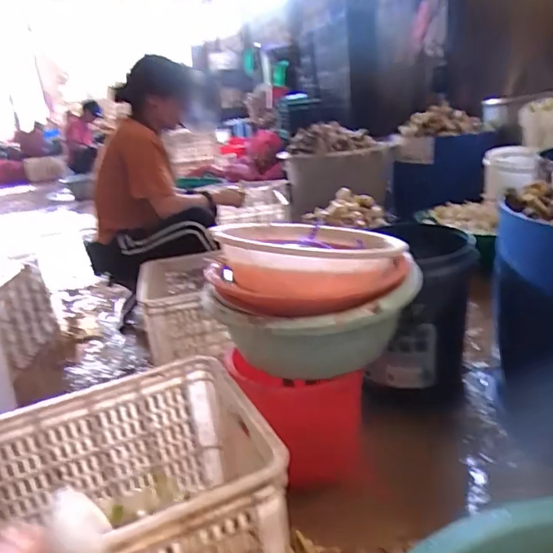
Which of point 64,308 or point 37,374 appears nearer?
point 37,374

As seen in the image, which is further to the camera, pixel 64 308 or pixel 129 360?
pixel 64 308

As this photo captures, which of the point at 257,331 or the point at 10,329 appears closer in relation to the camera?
the point at 257,331

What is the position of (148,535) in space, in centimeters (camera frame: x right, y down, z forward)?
(-14.5, 29.3, 54.9)

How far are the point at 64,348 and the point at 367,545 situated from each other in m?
1.39

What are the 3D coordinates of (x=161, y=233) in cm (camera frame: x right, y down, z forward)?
(-39.1, -14.6, 165.9)

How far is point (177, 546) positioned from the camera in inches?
22.56

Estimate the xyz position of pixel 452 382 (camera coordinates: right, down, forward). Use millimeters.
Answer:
(393, 238, 1087)

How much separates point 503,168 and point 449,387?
117.5cm

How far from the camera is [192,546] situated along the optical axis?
0.58 meters

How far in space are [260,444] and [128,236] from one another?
1.20m

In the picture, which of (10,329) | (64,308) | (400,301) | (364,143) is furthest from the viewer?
(364,143)

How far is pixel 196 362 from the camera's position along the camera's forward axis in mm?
898

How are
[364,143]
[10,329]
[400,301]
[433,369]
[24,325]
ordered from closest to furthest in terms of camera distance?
[400,301], [433,369], [10,329], [24,325], [364,143]

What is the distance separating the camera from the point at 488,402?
1119 mm

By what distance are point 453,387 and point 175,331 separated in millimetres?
707

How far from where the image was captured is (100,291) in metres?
2.32

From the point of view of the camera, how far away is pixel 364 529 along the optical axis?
0.83m

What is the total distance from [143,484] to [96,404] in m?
0.19

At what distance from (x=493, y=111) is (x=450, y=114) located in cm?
21.6

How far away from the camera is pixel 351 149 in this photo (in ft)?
9.00

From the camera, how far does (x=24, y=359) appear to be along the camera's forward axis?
5.513 feet

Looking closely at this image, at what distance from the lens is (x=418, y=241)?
1.15 meters
